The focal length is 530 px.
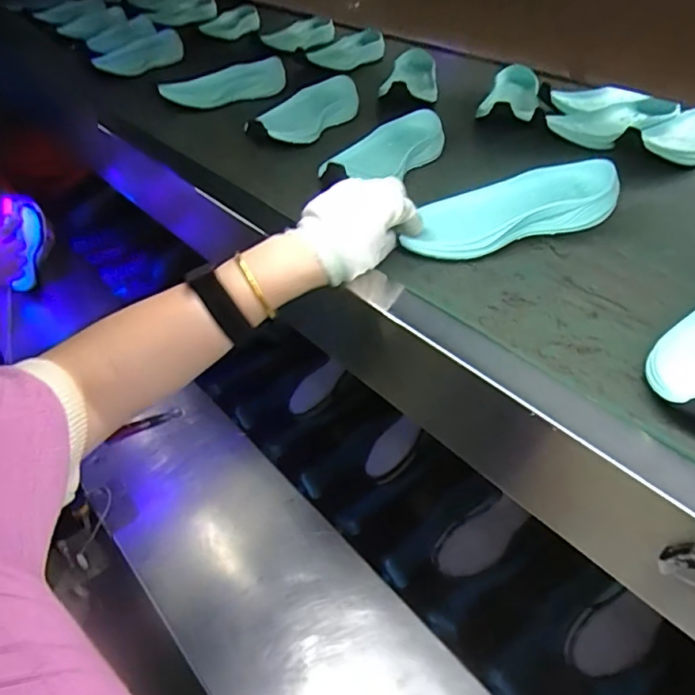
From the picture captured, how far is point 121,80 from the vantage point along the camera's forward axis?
93.1 centimetres

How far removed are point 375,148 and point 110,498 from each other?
0.606 meters

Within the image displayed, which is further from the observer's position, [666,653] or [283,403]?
[283,403]

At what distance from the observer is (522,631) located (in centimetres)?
67.5

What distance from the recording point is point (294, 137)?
0.680m

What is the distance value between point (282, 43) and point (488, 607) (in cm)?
111.2

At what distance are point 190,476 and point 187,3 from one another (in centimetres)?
115.9

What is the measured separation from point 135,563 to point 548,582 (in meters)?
0.535

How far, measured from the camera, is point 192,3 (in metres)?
1.294

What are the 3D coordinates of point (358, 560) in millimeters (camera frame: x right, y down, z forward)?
(15, 281, 704)

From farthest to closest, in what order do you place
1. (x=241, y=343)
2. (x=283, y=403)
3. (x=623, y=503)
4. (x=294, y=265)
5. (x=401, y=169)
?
(x=241, y=343)
(x=283, y=403)
(x=401, y=169)
(x=623, y=503)
(x=294, y=265)

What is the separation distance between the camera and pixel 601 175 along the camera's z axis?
1.631 feet

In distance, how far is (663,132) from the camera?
2.347 feet

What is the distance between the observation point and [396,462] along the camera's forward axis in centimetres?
84.8

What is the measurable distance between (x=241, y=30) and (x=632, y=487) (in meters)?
1.228

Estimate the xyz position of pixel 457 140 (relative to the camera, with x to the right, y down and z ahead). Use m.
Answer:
(0.160, -0.299, 0.770)

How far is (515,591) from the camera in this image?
2.267 ft

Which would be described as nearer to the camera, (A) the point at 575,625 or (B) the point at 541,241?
(B) the point at 541,241

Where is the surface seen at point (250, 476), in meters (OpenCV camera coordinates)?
(-0.146, 0.195, 0.803)

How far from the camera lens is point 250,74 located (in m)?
0.857

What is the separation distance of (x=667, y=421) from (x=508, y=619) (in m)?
0.444

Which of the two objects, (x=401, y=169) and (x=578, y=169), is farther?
(x=401, y=169)

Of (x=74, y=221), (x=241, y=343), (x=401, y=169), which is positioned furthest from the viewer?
(x=74, y=221)
